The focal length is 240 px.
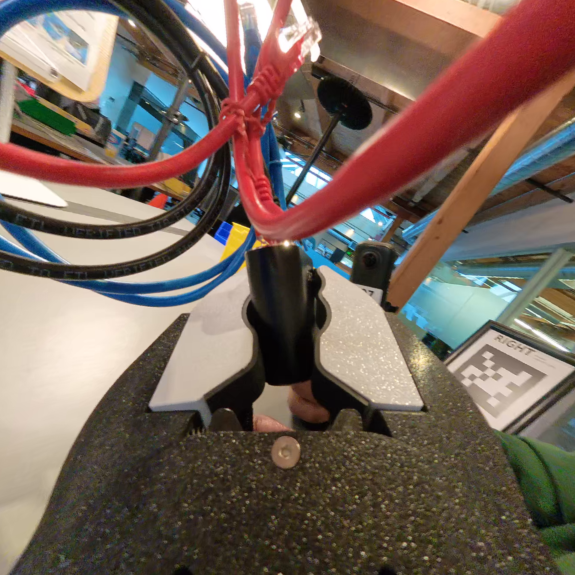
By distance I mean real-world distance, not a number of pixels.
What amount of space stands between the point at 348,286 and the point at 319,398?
0.051 meters

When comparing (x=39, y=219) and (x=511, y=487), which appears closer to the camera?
(x=511, y=487)

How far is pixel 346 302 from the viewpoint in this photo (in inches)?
3.86

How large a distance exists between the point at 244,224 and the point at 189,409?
2223 mm

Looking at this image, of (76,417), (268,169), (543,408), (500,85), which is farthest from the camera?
(543,408)

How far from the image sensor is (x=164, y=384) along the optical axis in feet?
0.219

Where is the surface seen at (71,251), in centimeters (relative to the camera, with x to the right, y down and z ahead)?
(-25.0, -4.2, 28.0)

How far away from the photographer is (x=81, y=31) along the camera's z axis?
366mm

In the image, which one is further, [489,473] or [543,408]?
[543,408]

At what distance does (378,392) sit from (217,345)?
0.050 m

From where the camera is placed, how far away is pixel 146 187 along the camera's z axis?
2.021 meters

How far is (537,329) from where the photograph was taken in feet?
11.148

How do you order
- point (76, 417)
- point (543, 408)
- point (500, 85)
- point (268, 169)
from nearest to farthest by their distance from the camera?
1. point (500, 85)
2. point (268, 169)
3. point (76, 417)
4. point (543, 408)

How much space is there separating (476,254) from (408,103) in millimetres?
2579

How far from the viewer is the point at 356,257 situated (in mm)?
281

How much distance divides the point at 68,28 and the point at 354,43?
2.417 meters

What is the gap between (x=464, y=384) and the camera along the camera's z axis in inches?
25.78

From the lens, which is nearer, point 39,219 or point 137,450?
point 137,450

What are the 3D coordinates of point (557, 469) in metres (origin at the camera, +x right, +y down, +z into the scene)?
(0.349, 0.235, 0.313)

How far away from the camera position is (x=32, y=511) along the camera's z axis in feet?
0.328

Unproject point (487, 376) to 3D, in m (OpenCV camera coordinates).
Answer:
(0.522, 0.231, 0.632)

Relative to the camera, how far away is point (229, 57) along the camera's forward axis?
8.9cm

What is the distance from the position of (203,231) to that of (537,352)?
2.705 ft
